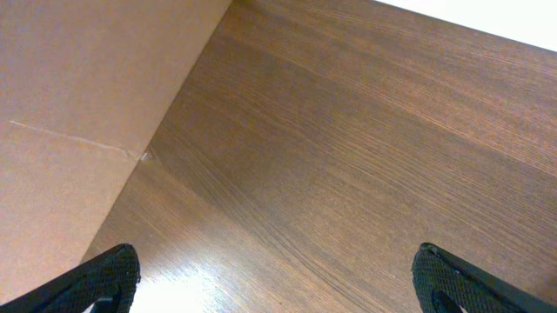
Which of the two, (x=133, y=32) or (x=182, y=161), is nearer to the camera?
(x=133, y=32)

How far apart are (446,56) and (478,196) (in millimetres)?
200

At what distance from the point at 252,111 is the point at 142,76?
0.194 meters

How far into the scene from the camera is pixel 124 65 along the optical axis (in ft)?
1.440

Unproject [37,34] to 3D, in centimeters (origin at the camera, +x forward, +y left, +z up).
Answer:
(33.9, 29.3, 14.9)

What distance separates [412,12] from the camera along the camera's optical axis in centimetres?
42.9

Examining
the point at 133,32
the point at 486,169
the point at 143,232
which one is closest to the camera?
the point at 486,169

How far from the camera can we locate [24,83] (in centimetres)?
35.1

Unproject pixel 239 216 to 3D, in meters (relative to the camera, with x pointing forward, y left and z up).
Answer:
(0.454, 0.064, -0.094)

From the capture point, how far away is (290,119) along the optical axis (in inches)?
18.05

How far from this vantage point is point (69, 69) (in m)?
0.383

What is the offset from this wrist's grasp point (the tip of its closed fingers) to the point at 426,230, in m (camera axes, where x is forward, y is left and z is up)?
(0.274, -0.194, -0.063)

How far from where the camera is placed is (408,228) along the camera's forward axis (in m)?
0.376

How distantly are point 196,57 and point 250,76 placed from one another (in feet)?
0.414

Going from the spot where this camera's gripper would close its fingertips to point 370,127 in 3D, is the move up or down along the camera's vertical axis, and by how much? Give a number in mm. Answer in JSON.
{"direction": "up", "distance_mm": 78}

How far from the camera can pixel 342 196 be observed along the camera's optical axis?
1.345ft

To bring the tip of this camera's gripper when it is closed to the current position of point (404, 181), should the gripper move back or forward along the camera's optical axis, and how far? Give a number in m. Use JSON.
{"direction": "forward", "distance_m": 0.294}

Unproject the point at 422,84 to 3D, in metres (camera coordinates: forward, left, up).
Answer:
(0.405, -0.206, 0.105)

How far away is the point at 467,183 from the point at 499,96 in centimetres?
12.5

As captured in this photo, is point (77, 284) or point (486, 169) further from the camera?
point (486, 169)

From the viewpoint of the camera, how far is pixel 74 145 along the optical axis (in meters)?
0.435

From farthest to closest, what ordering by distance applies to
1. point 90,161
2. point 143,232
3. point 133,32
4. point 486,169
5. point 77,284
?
1. point 143,232
2. point 90,161
3. point 133,32
4. point 486,169
5. point 77,284

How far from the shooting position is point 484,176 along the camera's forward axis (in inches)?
14.21

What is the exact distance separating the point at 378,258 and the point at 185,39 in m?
0.477

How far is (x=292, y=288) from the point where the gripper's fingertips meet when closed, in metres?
0.350

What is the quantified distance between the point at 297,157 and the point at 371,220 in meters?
0.142

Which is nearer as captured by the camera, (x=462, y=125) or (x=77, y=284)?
(x=77, y=284)
